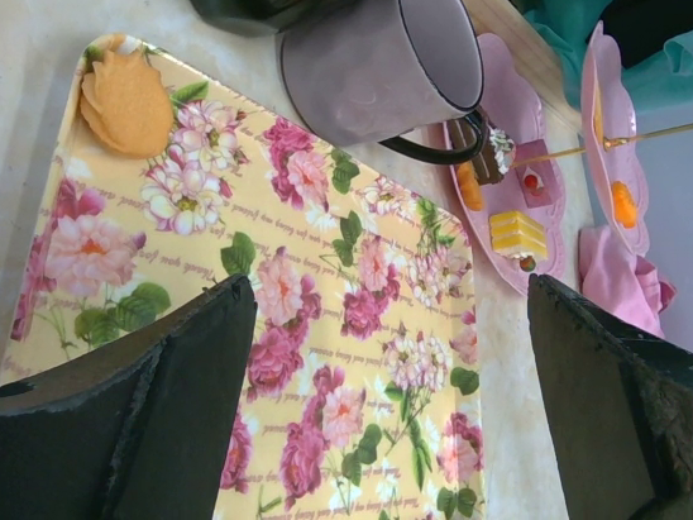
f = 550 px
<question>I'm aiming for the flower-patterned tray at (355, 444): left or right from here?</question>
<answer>left</answer>
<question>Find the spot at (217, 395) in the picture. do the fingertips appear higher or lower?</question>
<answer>higher</answer>
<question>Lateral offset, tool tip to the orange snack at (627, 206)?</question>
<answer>right 19.5 cm</answer>
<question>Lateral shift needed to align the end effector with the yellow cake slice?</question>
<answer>right 11.1 cm</answer>
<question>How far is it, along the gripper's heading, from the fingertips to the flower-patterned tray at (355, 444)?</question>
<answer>1.2 cm</answer>
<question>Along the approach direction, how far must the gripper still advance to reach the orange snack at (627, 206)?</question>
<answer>21.3 cm</answer>
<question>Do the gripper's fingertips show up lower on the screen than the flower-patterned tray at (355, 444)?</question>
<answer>no</answer>
